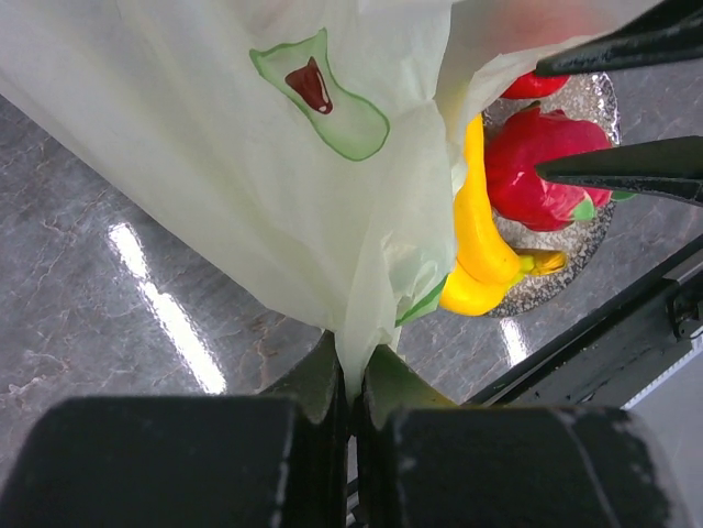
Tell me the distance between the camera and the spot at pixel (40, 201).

I'd estimate 26.9 centimeters.

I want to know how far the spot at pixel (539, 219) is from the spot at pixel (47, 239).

About 34.3 centimeters apart.

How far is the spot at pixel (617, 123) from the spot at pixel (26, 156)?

Straight line: 49.7 centimeters.

